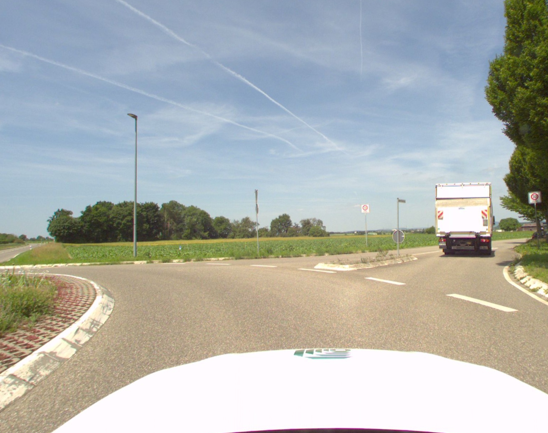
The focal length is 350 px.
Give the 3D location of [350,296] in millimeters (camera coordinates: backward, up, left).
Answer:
(-7120, -1646, -1626)

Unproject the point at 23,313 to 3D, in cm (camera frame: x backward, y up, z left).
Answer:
(-557, -139, 357)

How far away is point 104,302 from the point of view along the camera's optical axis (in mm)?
6806

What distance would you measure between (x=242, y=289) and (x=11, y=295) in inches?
169

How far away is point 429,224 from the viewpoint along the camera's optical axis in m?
16.5

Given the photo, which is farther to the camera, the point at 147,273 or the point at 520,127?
the point at 147,273

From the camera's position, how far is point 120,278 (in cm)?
1133

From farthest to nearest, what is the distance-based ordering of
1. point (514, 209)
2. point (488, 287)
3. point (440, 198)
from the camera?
point (514, 209) → point (440, 198) → point (488, 287)

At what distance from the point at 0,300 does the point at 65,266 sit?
16777 mm

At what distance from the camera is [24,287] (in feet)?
20.3

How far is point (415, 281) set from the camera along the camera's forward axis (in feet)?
29.1

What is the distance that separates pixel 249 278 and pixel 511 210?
143ft

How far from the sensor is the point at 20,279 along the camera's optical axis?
7.23 m

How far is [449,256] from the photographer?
16552 millimetres

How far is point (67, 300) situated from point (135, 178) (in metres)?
14.8

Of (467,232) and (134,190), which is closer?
(467,232)

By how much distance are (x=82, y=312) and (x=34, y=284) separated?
1836 mm

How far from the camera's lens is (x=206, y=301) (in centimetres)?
722

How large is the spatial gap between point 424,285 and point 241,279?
5102 millimetres

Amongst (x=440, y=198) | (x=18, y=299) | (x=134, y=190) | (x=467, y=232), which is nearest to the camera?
(x=18, y=299)

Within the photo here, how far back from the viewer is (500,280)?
853cm

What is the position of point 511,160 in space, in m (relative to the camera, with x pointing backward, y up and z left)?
(-22.37, 3.82, -16.64)

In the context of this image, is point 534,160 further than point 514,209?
No
